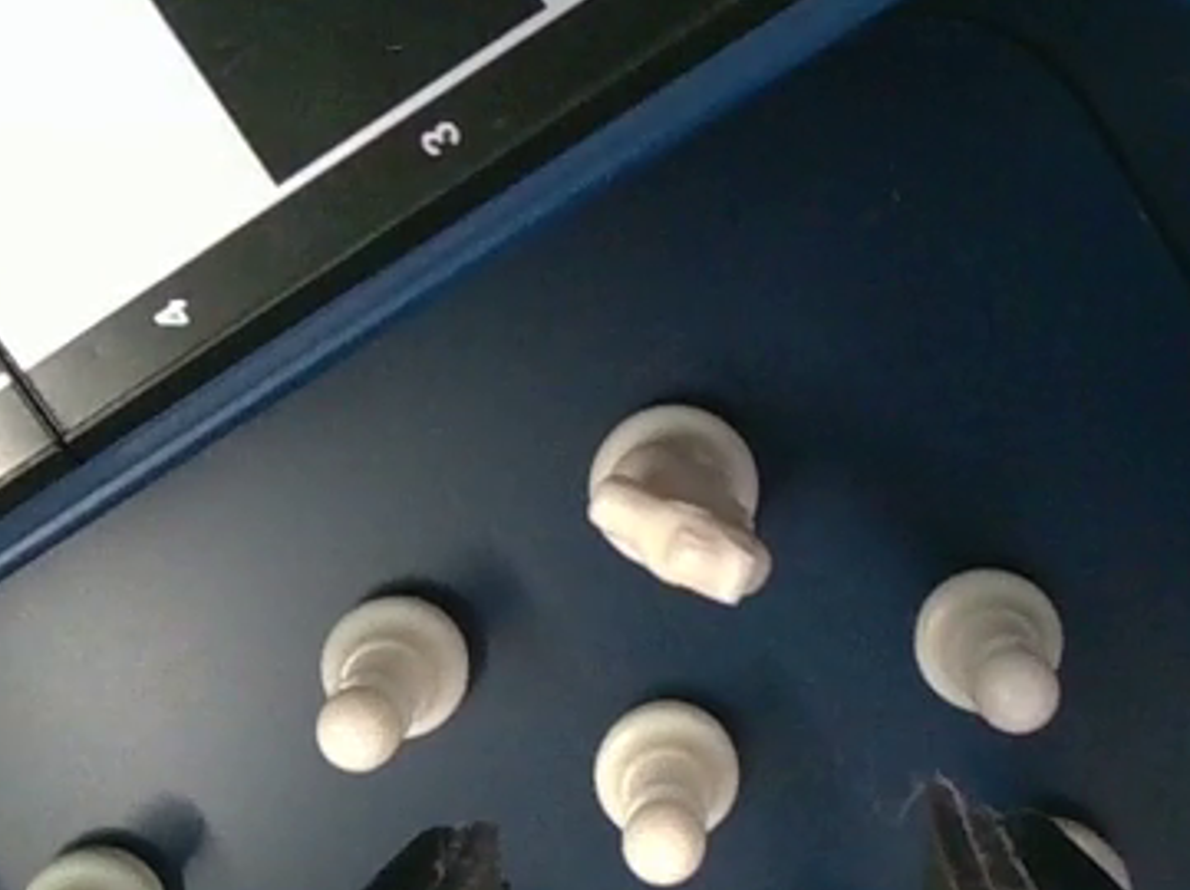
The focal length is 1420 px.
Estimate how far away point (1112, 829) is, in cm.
16.3
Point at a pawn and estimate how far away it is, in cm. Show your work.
Location: (657, 782)
Edge pixels: (636, 710), (704, 854)
Apparent size = √((704 − 636)² + (854 − 710)²) = 159 px
Actual size ≈ 1.8 cm
Depth = focal length × actual size / apparent size = 1420 × 1.8 / 159 = 16.1 cm
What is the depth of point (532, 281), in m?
0.15
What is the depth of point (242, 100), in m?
0.14
